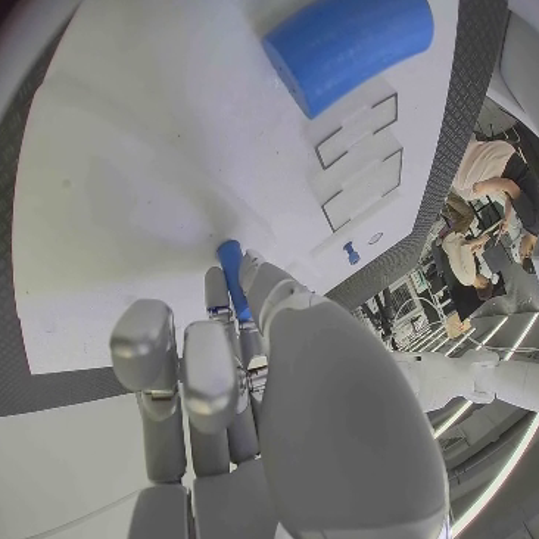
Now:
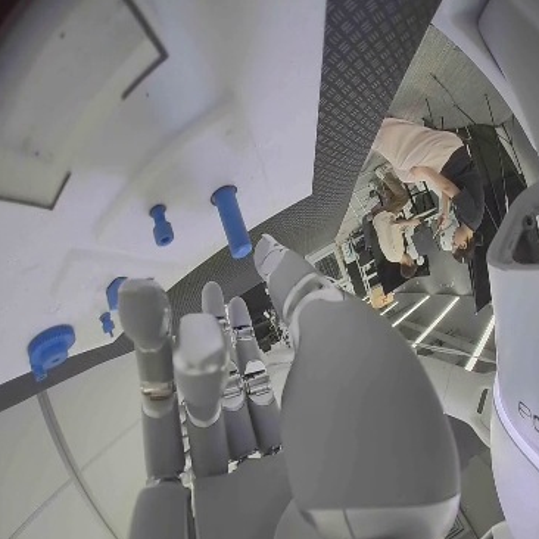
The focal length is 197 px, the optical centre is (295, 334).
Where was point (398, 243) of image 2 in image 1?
[469, 264]
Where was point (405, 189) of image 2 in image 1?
[469, 206]
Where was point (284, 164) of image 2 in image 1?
[403, 215]
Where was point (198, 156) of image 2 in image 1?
[373, 214]
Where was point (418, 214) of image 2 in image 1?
[486, 229]
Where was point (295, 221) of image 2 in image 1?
[396, 252]
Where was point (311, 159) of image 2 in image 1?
[415, 210]
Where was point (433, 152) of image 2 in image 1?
[490, 164]
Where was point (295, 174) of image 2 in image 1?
[406, 220]
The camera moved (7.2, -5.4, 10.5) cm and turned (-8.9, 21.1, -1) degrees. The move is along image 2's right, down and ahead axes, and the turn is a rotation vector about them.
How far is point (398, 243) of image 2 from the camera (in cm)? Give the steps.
In image 1: (469, 264)
Lens distortion: too large to triangulate
Estimated depth ≈ 160.4 cm
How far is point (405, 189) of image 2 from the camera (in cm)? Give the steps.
In image 1: (469, 206)
Lens distortion: too large to triangulate
Estimated depth ≈ 171.5 cm
